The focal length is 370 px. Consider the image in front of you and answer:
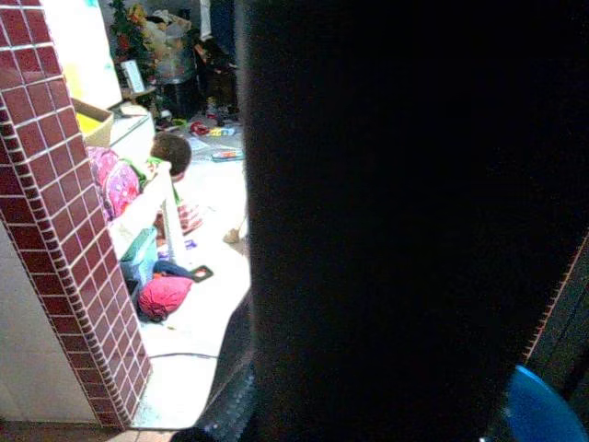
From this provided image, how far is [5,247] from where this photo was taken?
2.016ft

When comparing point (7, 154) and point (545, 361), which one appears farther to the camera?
point (545, 361)

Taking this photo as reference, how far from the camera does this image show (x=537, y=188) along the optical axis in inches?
2.01

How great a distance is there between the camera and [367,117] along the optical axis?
5.1 centimetres

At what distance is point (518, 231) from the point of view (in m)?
0.053

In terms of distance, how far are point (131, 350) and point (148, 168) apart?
0.542 metres

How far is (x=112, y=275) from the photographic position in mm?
797

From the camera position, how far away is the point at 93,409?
2.756ft

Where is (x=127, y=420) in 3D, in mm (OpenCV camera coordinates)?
(-393, 477, 866)

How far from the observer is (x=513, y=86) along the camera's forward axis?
49 millimetres

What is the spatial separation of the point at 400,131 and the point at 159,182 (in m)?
1.192

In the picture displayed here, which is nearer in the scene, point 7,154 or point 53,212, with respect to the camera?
point 7,154

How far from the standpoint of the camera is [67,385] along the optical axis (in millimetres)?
804

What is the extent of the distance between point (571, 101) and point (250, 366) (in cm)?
7.2

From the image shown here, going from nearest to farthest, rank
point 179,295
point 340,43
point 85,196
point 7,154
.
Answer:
point 340,43, point 7,154, point 85,196, point 179,295

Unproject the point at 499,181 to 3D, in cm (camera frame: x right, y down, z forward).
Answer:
(2.8, -0.5, 5.1)

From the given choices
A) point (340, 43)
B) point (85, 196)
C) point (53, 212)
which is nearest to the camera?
point (340, 43)

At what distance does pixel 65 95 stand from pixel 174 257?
2.676 feet

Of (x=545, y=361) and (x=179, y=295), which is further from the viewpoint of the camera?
(x=179, y=295)

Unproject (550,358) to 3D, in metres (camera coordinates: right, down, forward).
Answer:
(0.519, 0.290, 0.756)

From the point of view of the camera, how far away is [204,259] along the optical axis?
144.9cm

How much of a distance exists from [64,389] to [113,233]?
1.161 feet
